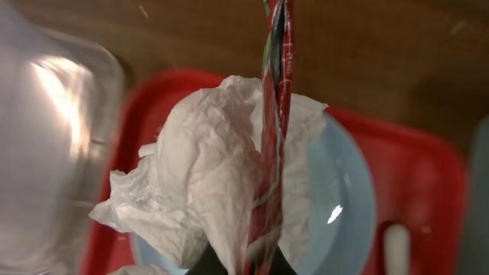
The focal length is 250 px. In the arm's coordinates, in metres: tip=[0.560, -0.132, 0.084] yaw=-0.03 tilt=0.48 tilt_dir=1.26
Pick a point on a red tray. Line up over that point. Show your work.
Red tray: pixel (415, 163)
Going straight down, the gripper lands at: (227, 185)
Offset right in the image ~ 0.156 m
Offset up in the image ~ 0.015 m
Image right, in the arm's axes = (cos(yaw), sin(yaw)) = (cos(-0.03), sin(-0.03)) = (1.000, -0.030)
Image up, in the arm's axes = (-sin(yaw), cos(yaw)) = (0.030, 1.000)
Move = offset right * image right + offset up * image up = 0.156 * (1.000, -0.030) + 0.015 * (0.030, 1.000) = (0.156, 0.010) m
Target = tip + move = (0.560, -0.132) + (0.156, 0.010) = (0.716, -0.122) m
Distance to move = sqrt(0.156**2 + 0.010**2) = 0.156 m
Lined up before the move (within 0.02 m)? 0.156 >= 0.02, so no
